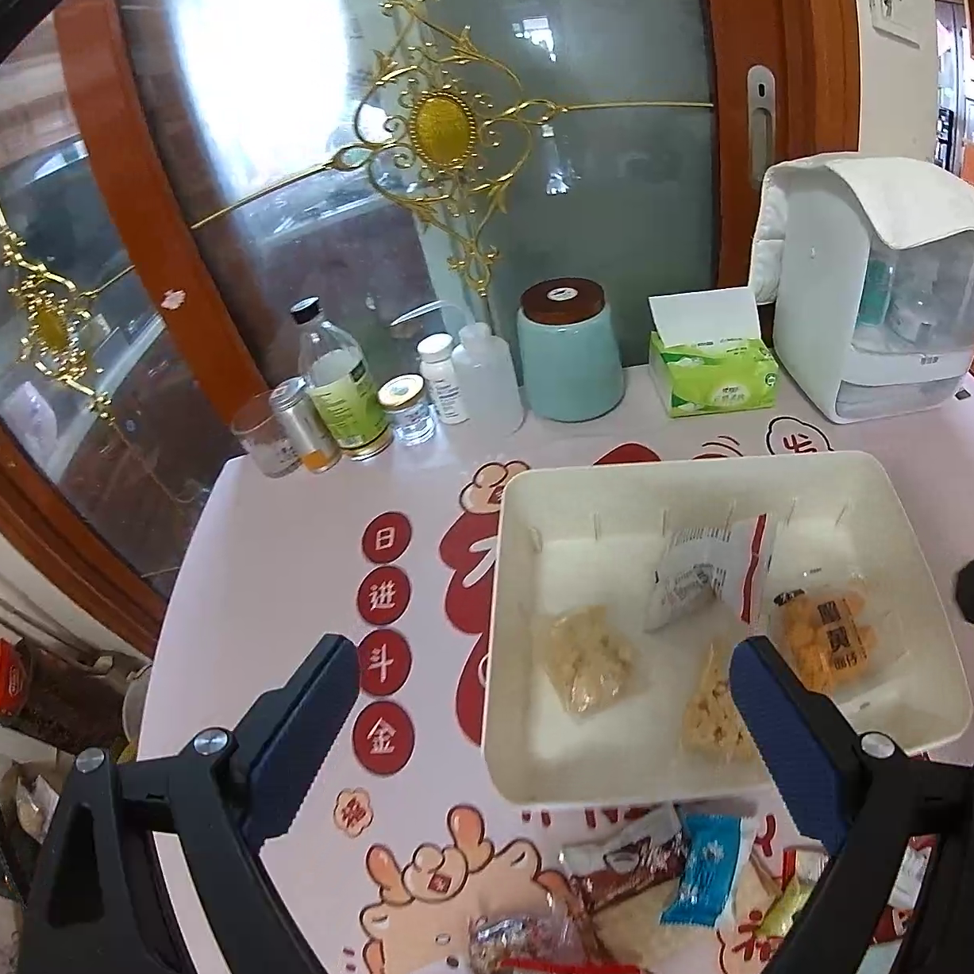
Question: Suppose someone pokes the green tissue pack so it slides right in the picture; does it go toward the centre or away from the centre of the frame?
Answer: away from the centre

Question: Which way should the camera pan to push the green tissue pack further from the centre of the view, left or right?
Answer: left

